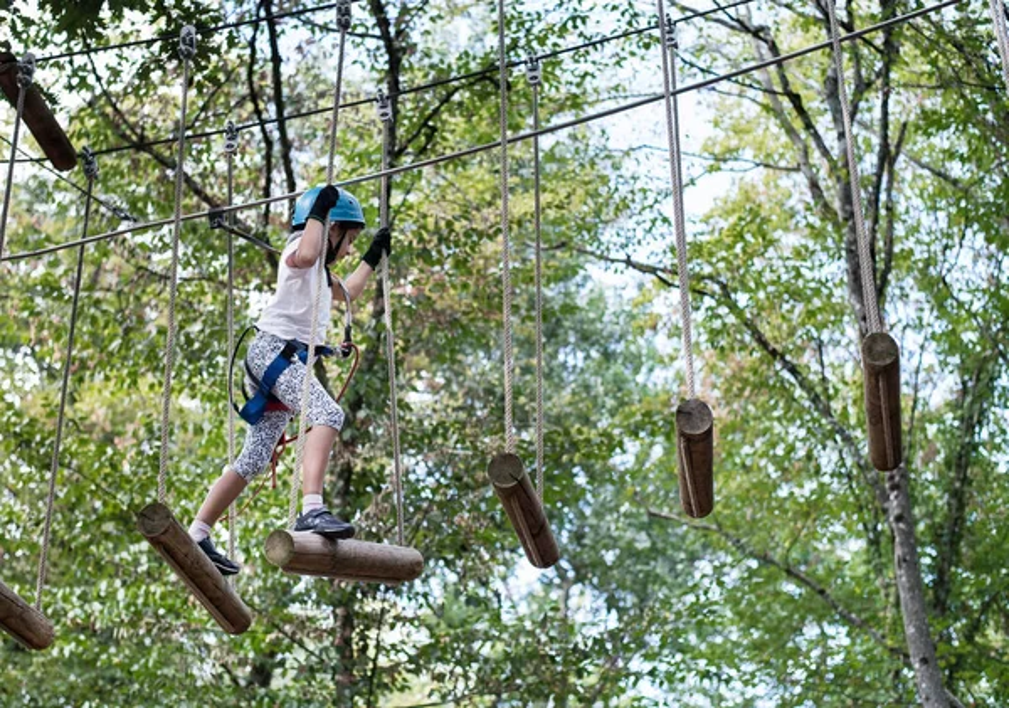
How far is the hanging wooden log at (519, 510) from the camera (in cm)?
351.4
